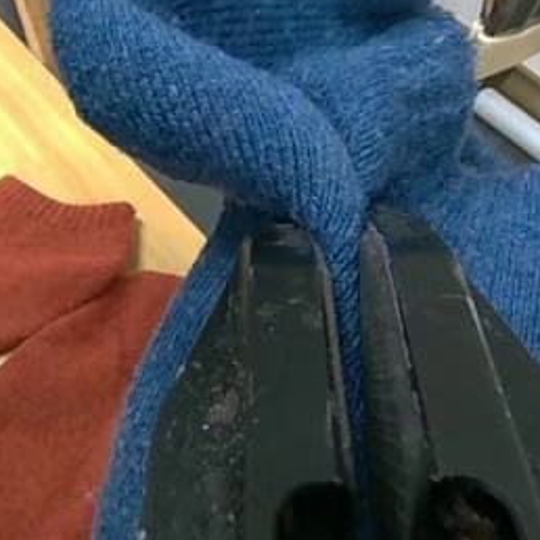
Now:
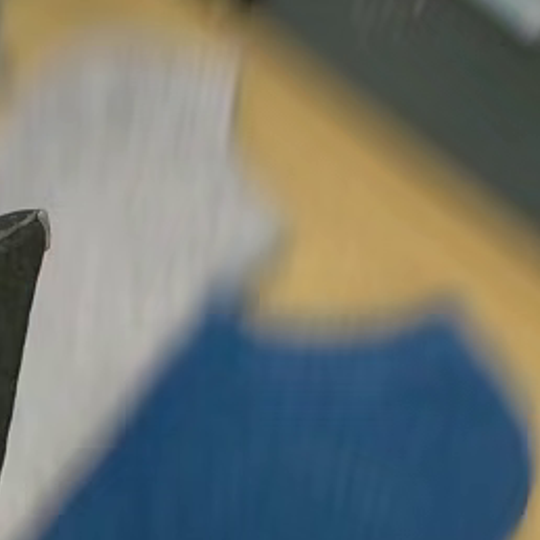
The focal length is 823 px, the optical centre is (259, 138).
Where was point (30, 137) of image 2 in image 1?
out of view
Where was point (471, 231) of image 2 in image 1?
out of view
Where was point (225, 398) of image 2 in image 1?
out of view
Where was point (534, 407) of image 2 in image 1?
out of view
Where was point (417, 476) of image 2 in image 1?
out of view
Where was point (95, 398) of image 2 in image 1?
out of view
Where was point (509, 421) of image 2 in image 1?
out of view
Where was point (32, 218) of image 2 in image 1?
on the gripper
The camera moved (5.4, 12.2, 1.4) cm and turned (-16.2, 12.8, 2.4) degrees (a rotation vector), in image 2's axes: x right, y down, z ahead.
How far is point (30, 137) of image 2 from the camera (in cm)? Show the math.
Same point in image 1: out of view, so can't triangulate
Depth by eye ≈ 24.6 cm
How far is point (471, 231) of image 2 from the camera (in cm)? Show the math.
Same point in image 1: out of view, so can't triangulate
Depth by eye ≈ 23.9 cm
